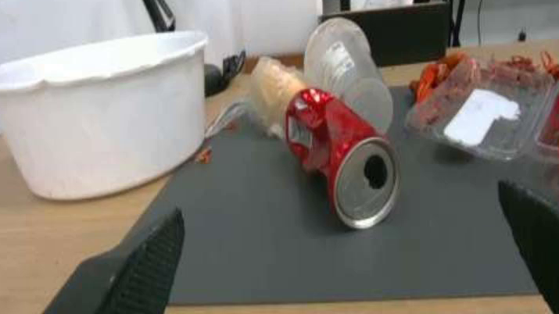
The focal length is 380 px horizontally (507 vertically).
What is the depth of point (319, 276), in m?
0.240
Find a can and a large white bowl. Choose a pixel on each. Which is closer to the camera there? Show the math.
Can: at (335, 144), depth ~ 26.7 cm
Large white bowl: at (97, 118), depth ~ 33.3 cm
Compare the depths: 26.7 < 33.3
Closer to the camera: can
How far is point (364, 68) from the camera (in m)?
0.399
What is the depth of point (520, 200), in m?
0.108
